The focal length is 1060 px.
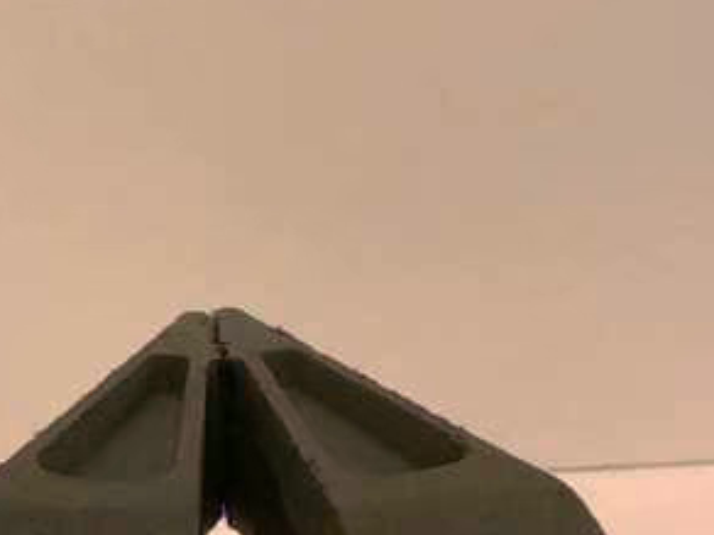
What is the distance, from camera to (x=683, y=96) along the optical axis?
61.8 centimetres

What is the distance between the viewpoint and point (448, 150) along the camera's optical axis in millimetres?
606

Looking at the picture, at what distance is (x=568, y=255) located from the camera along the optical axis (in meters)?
0.652

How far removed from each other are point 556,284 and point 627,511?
6.02 inches

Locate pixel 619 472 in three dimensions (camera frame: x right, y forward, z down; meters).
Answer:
(0.161, 0.733, 0.129)

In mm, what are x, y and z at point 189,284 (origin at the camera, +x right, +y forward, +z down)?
(-98, 613, 10)

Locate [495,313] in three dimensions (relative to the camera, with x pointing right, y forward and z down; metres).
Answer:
(0.078, 0.662, 0.026)

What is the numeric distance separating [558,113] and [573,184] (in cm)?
4.5

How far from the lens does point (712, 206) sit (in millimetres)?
655

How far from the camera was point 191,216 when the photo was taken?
595 millimetres

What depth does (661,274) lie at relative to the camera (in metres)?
0.670

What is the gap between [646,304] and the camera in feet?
2.225

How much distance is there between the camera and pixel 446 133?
60.1cm

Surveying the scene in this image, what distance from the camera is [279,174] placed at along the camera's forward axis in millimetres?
592

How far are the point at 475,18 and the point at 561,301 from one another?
7.33 inches
